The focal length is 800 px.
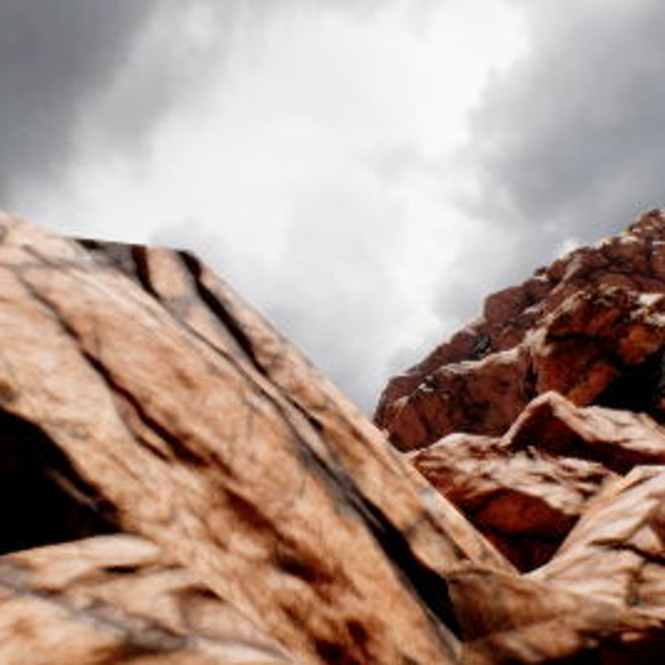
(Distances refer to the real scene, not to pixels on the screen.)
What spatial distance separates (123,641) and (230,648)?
87 centimetres

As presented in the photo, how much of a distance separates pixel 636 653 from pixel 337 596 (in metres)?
5.03

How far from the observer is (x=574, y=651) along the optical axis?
12.9 m

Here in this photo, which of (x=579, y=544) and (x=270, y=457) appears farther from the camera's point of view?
(x=579, y=544)

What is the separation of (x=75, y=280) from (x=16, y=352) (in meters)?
3.50

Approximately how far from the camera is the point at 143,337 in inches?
504

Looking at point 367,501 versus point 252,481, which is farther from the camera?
point 367,501

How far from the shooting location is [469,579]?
14.9 m

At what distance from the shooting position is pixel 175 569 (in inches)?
292

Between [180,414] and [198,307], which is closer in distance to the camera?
[180,414]

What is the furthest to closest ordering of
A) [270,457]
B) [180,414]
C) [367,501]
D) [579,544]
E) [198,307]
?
[579,544], [198,307], [367,501], [270,457], [180,414]

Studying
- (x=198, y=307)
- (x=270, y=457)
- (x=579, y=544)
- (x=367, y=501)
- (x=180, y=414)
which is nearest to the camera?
(x=180, y=414)

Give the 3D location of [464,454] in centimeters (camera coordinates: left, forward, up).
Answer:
(-499, 3085, -480)

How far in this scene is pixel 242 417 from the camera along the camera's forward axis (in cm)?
1343

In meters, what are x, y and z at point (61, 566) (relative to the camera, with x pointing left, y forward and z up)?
(2.58, 7.33, -2.23)

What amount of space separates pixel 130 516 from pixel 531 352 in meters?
71.0

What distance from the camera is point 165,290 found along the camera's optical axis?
15587 millimetres

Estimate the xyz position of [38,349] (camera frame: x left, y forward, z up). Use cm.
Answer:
(383, 1013, -25)

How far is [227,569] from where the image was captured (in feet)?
33.4

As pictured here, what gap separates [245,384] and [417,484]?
552 cm

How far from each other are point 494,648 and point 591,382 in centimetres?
5744

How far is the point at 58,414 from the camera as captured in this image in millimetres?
9380

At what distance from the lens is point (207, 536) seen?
33.9 feet
